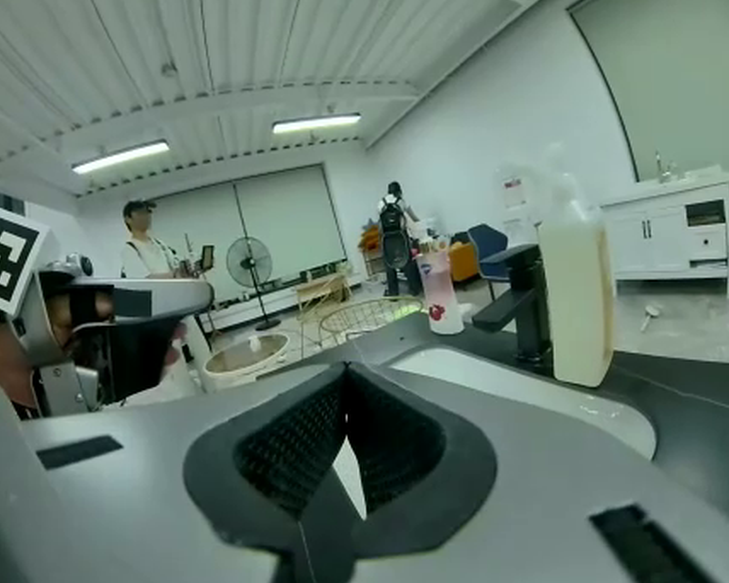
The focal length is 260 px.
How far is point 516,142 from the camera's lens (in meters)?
2.36

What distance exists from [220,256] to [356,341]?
4.37 m

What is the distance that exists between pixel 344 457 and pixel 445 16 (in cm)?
332.0

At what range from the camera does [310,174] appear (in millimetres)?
4601

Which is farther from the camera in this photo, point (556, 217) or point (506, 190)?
point (506, 190)

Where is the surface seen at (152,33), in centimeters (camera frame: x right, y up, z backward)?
(-160.0, 183.9, -93.7)

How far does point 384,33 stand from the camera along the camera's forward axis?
1783 millimetres

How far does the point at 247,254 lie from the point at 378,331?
3696mm

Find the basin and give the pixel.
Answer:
(522, 396)

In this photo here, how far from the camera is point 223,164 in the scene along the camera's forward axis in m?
3.85

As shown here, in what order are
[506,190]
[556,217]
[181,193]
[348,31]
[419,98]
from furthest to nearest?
[181,193] → [419,98] → [506,190] → [348,31] → [556,217]

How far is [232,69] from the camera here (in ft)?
5.61

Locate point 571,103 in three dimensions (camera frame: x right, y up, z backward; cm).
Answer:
(205.9, 169.1, -168.3)

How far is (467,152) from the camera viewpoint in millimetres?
2982

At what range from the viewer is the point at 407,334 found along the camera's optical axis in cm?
63.7

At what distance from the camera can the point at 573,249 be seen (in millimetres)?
253

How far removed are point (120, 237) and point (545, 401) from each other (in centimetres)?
545.0

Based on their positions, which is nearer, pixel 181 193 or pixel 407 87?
pixel 407 87
